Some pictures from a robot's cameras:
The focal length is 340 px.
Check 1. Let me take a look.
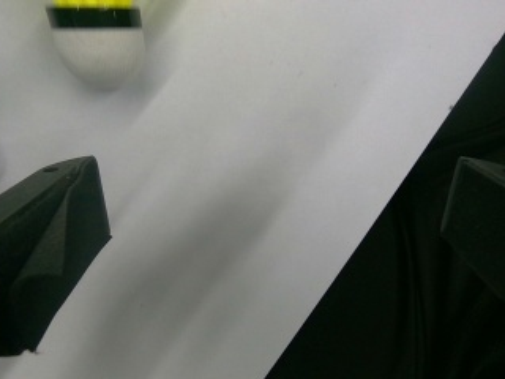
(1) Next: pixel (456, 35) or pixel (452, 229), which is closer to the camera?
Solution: Pixel (452, 229)
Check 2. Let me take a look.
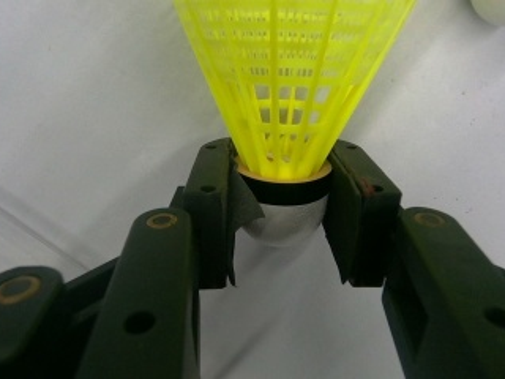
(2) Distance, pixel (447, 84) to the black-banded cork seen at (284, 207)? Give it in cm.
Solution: 6.6cm
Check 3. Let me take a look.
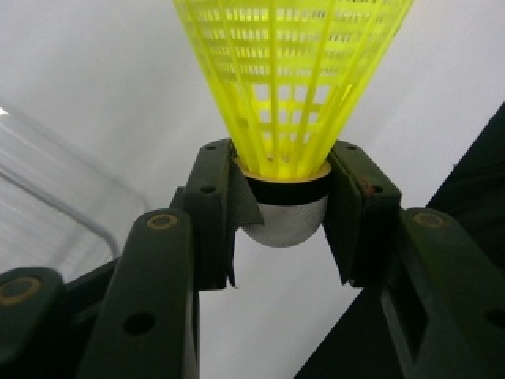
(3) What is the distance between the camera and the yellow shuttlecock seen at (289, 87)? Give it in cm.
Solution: 7.9cm
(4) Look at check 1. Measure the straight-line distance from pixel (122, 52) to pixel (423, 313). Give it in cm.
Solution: 24.6cm
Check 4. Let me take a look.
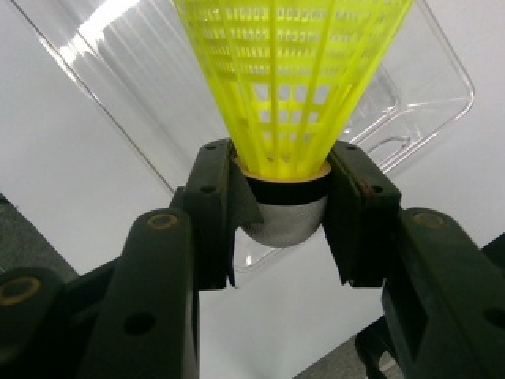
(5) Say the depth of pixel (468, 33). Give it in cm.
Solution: 23.9cm
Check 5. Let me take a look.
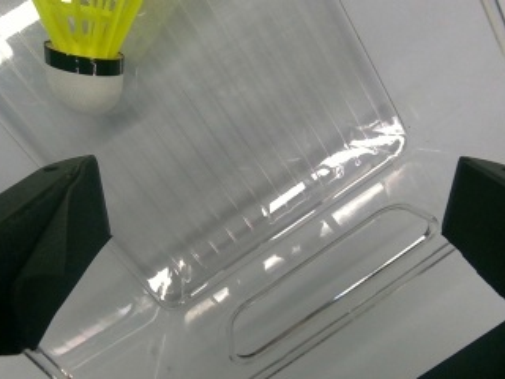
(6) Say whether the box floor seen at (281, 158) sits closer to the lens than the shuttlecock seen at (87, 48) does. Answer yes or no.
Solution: No
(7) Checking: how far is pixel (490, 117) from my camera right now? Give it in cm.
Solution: 17.9cm
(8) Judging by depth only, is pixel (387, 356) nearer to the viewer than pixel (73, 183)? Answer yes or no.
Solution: No
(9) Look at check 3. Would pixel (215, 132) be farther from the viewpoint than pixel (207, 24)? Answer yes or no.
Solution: Yes
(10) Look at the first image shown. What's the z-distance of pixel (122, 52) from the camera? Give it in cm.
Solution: 10.7cm
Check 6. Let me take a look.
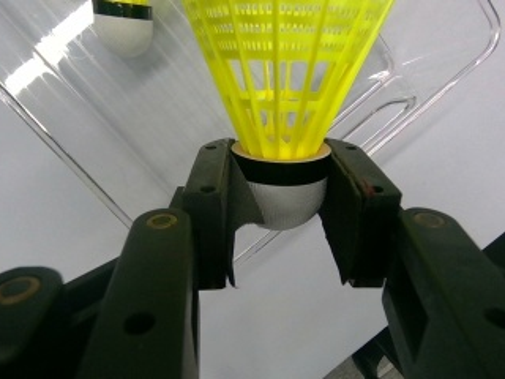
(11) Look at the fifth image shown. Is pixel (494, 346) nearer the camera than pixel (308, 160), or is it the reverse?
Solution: Pixel (308, 160)
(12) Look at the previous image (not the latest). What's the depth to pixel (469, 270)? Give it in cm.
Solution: 20.0cm
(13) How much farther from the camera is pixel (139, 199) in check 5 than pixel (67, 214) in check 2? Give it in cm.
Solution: 5.7cm
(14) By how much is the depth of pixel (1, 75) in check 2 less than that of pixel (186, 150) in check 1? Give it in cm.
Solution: 3.7cm
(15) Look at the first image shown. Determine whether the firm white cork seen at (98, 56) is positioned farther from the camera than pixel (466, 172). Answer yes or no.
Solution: Yes
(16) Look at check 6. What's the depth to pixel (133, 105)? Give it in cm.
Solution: 19.1cm
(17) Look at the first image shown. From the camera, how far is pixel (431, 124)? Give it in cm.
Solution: 16.2cm
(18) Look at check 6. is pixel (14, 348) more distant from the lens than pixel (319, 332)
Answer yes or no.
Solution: No
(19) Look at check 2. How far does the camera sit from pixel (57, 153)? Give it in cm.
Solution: 10.4cm
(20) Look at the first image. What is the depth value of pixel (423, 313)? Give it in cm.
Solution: 23.8cm
